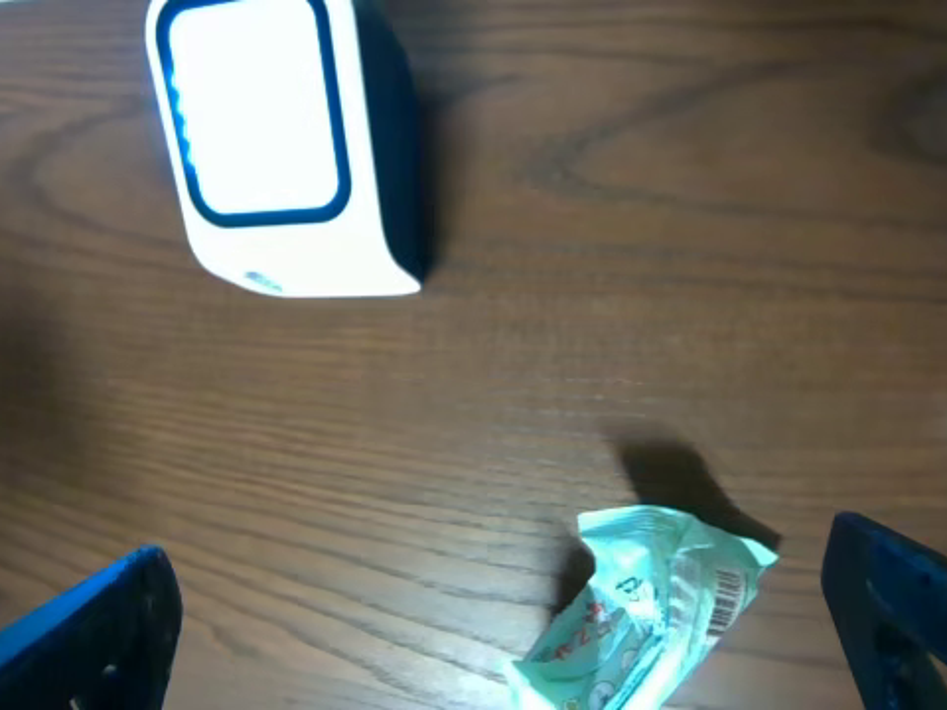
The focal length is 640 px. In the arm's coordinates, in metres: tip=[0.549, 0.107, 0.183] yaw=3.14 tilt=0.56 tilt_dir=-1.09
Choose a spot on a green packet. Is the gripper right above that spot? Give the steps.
Green packet: at (638, 630)
Where the gripper would land: (606, 460)
Offset right in the image: about 0.014 m
Offset up in the image: about -0.058 m
Image right, in the arm's axes = (cos(yaw), sin(yaw)) = (cos(3.14), sin(3.14)) = (-1.000, 0.002)
Image up, in the arm's axes = (-sin(yaw), cos(yaw)) = (-0.002, -1.000)
Move = offset right * image right + offset up * image up = 0.014 * (-1.000, 0.002) + (-0.058) * (-0.002, -1.000) = (-0.014, 0.058) m
Goal = tip + move = (0.549, 0.107) + (-0.014, 0.058) = (0.535, 0.165) m
Length of the move = sqrt((-0.014)^2 + 0.058^2) = 0.060 m
Lined up (within 0.02 m)? 0.060 >= 0.02, so no
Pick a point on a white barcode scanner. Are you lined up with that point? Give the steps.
White barcode scanner: at (283, 79)
Where the gripper would land: (606, 460)
Offset right in the image: about -0.105 m
Offset up in the image: about 0.141 m
Image right, in the arm's axes = (cos(yaw), sin(yaw)) = (cos(3.14), sin(3.14)) = (-1.000, 0.002)
Image up, in the arm's axes = (-sin(yaw), cos(yaw)) = (-0.002, -1.000)
Move = offset right * image right + offset up * image up = -0.105 * (-1.000, 0.002) + 0.141 * (-0.002, -1.000) = (0.105, -0.141) m
Goal = tip + move = (0.549, 0.107) + (0.105, -0.141) = (0.654, -0.034) m
Length of the move = sqrt(0.105^2 + (-0.141)^2) = 0.176 m
Lined up (within 0.02 m)? 0.176 >= 0.02, so no
